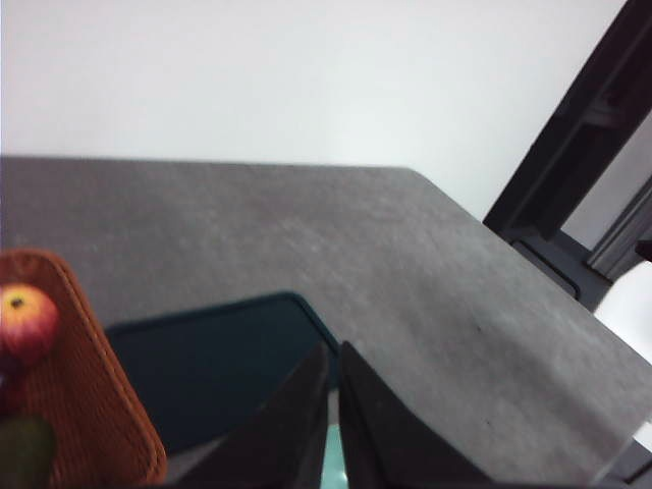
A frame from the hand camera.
Are both of these false from the camera's view: 'the red-orange apple-like fruit at (28, 313) is right of the gripper' and 'the gripper is left of the red-orange apple-like fruit at (28, 313)'? yes
Someone directly in front of the camera, looking back at it, wants to face the brown wicker basket at (109, 445). Should they turn left or right? right
If the red-orange apple-like fruit at (28, 313) is the target, which direction of camera turn would correct the aim, left or right? left
